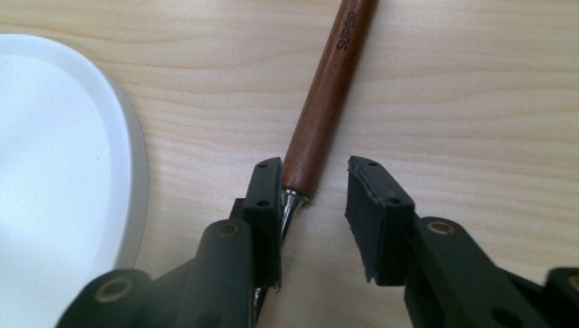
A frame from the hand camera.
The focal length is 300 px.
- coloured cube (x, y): not visible
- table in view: yes
